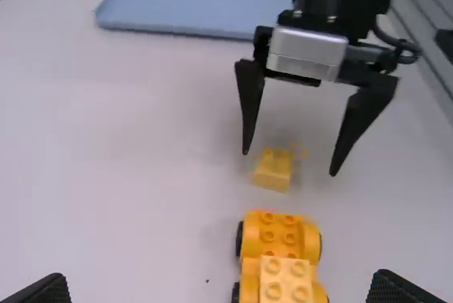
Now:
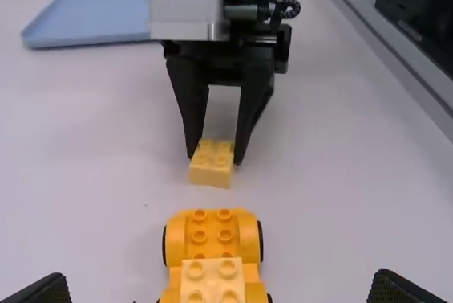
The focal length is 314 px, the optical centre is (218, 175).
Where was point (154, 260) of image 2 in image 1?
[221, 248]
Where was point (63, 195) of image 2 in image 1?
[142, 178]
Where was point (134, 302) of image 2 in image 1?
[207, 281]
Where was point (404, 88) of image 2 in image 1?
[450, 125]
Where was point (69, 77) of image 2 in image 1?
[140, 63]
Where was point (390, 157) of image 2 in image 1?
[431, 190]
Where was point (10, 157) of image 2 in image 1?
[92, 134]
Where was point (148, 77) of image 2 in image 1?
[214, 75]
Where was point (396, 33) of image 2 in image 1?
[452, 71]
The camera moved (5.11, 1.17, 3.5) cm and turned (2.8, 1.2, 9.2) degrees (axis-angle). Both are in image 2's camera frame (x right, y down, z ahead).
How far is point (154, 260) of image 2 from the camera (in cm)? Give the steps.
In image 1: (221, 248)
Lens distortion: small
With the camera's turn undone = (221, 248) rotated by (-2.8, -1.2, -9.2) degrees = (227, 263)
Parallax in x = 227 - 154 = 73 px
Pixels from centre = 227 - 218 = 9 px
Depth = (focal length * move right - pixels from centre * move ahead) / parallax = (314 * 5.11 - 9 * 3.5) / 73 = (1604.54 - 31.5) / 73 = 1573.04 / 73 = 21.5 cm
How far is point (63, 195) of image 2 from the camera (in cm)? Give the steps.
In image 1: (142, 178)
Lens distortion: small
With the camera's turn undone = (142, 178) rotated by (-2.8, -1.2, -9.2) degrees = (138, 206)
Parallax in x = 138 - 63 = 75 px
Pixels from centre = 138 - 218 = -80 px
Depth = (focal length * move right - pixels from centre * move ahead) / parallax = (314 * 5.11 - (-80) * 3.5) / 75 = (1604.54 - (-280)) / 75 = 1884.54 / 75 = 25.1 cm
